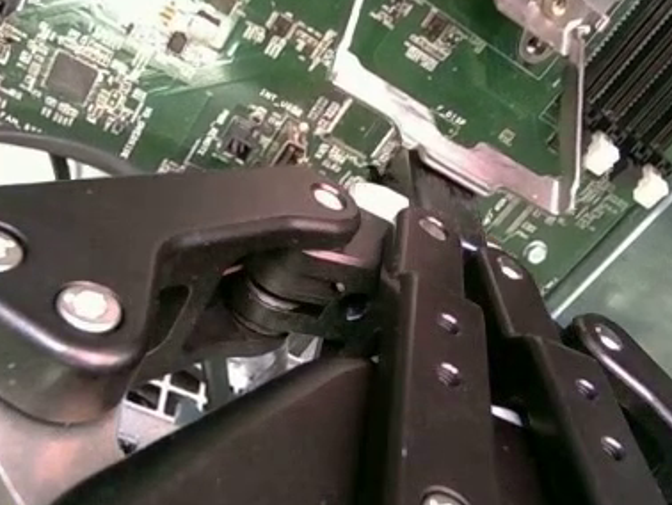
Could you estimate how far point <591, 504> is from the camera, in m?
approximately 0.074 meters

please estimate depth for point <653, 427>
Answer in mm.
approximately 106 millimeters

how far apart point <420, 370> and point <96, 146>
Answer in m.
approximately 0.147 meters

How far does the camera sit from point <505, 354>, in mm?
approximately 106 millimeters

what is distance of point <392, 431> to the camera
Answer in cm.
approximately 7.1 centimeters

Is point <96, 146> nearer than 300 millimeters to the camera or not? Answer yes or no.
yes

